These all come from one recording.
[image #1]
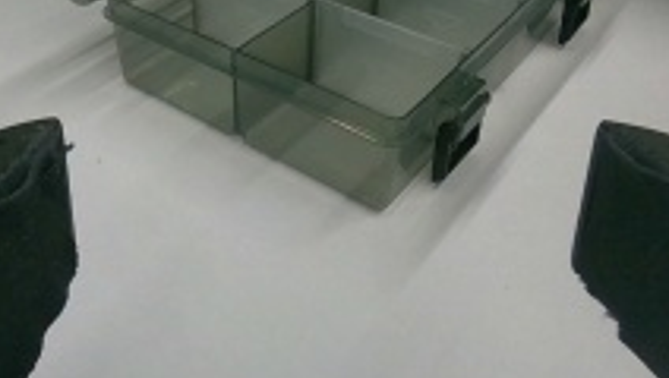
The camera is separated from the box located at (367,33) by 25.5 centimeters.
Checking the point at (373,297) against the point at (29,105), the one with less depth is the point at (373,297).
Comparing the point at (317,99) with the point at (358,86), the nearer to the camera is the point at (317,99).
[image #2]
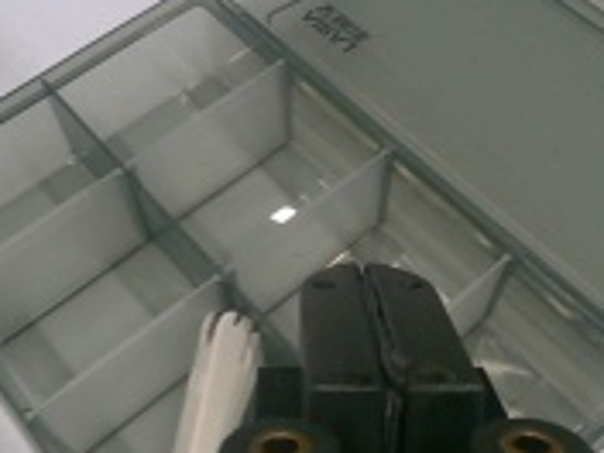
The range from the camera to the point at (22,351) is 23.7 centimeters.
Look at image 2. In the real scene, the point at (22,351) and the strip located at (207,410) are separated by 7.6 centimeters, point to point.
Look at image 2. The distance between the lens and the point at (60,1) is 32.4 centimeters.
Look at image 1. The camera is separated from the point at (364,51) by 26.1 centimeters.
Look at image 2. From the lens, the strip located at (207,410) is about 19.8 centimeters away.
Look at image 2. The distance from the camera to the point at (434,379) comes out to 7.8 centimeters.
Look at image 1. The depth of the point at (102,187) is 23.6 centimeters.
